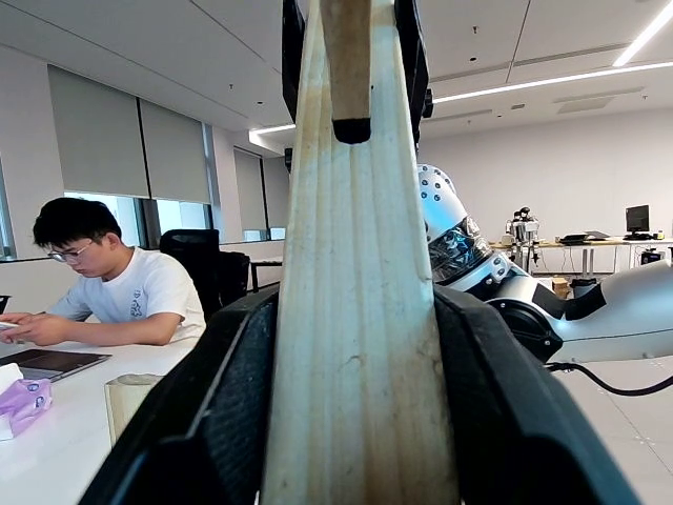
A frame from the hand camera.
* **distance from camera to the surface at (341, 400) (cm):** 7
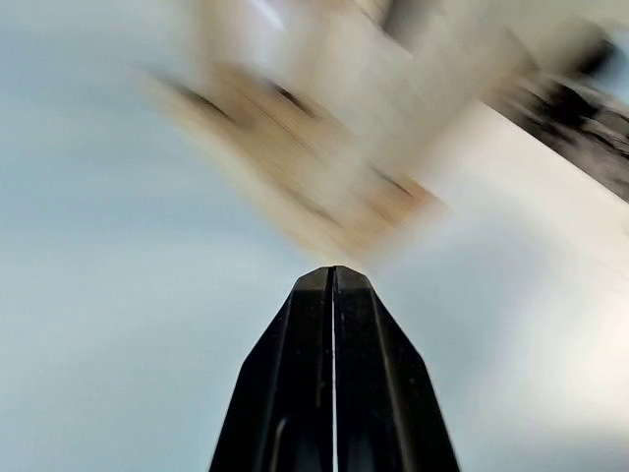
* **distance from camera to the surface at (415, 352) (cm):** 7
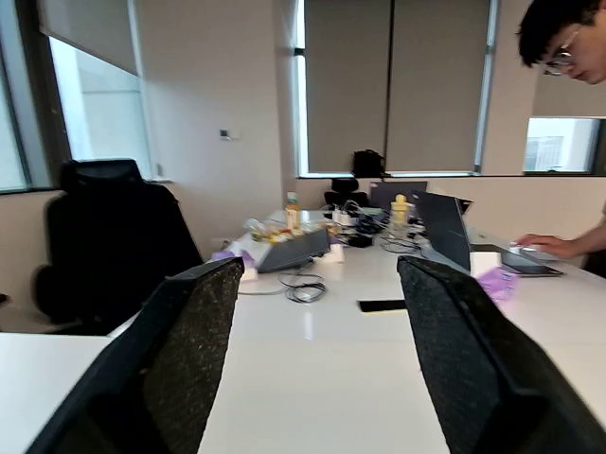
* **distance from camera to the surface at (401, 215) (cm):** 119
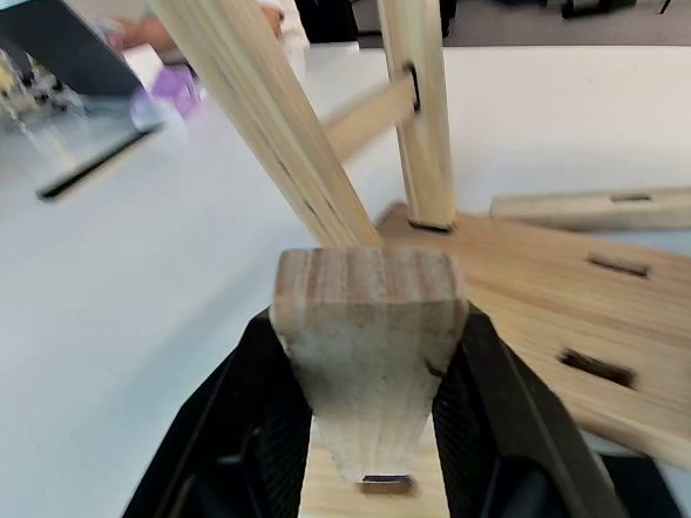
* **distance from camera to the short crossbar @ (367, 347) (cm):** 7
